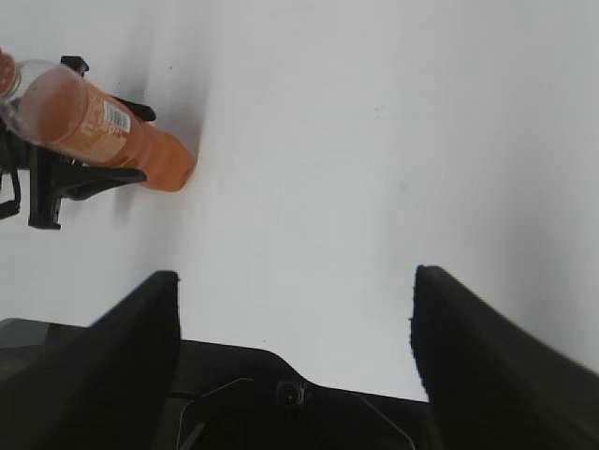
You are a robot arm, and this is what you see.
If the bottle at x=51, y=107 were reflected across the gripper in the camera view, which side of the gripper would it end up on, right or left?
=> right
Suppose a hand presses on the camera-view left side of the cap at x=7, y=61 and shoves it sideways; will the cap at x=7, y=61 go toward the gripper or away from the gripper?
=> toward the gripper
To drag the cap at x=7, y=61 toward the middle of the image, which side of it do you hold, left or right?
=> right
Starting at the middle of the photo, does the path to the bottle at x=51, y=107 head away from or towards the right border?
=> away from
